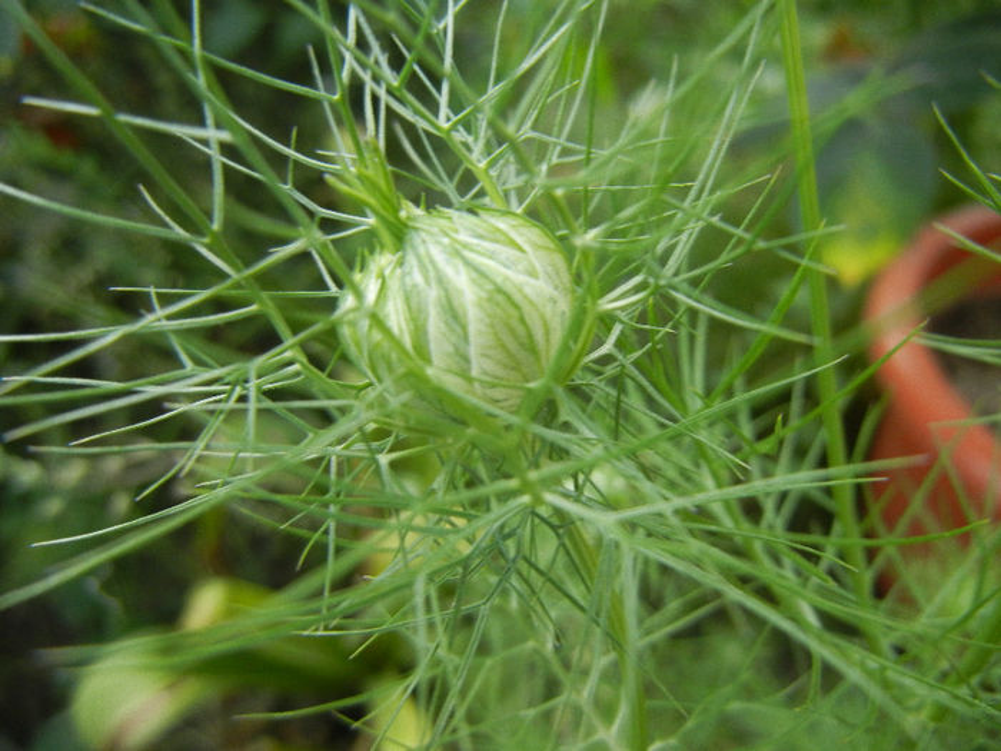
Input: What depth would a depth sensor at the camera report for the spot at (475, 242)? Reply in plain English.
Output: Somewhere near 7.4 inches.
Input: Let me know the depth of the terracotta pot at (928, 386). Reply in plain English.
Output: Around 15.4 inches.
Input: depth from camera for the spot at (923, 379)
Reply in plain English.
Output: About 15.5 inches.
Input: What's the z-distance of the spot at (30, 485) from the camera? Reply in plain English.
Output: Its depth is about 17.3 inches.
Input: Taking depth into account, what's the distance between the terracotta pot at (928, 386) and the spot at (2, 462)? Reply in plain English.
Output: 11.8 inches or so.
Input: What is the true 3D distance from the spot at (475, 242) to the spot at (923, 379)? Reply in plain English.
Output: That's roughly 9.7 inches.
